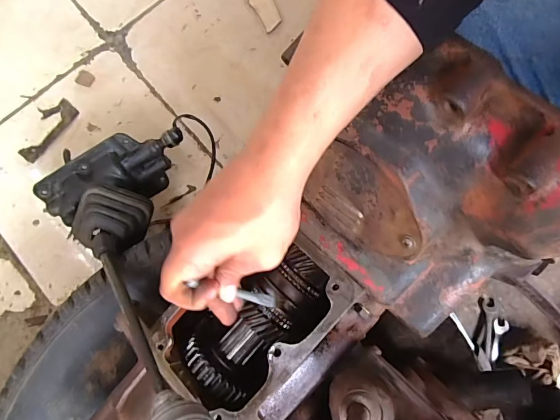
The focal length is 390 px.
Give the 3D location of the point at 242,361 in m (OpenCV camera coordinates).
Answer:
(-0.042, 0.172, 0.438)

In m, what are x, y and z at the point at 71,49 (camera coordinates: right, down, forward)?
(-0.431, -0.331, 0.800)

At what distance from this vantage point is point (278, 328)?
0.426 metres

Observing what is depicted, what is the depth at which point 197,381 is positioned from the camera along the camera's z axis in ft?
1.334

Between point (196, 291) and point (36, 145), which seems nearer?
point (196, 291)

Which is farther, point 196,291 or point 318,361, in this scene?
point 318,361

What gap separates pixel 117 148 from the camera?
623mm

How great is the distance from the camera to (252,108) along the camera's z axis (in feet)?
2.569

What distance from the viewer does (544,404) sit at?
0.574 metres

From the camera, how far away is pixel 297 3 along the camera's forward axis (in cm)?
82.8

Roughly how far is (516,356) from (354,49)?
621 mm

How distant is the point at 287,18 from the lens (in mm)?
816

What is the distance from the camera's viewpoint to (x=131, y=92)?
0.784 m

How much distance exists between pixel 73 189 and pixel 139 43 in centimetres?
37.0

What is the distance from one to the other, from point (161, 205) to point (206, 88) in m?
0.254

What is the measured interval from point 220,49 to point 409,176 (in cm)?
62.3

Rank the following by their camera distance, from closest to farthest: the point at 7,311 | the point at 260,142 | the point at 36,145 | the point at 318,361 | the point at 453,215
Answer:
the point at 260,142, the point at 453,215, the point at 318,361, the point at 7,311, the point at 36,145

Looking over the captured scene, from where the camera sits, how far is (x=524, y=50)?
30.6 cm

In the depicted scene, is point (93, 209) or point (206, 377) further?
point (93, 209)

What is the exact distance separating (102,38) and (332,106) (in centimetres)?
74.3

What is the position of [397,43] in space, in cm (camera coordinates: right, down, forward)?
(7.5, -10.6, 24.6)

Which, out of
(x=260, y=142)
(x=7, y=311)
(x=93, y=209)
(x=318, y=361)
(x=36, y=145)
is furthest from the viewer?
(x=36, y=145)

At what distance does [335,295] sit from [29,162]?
2.187 ft
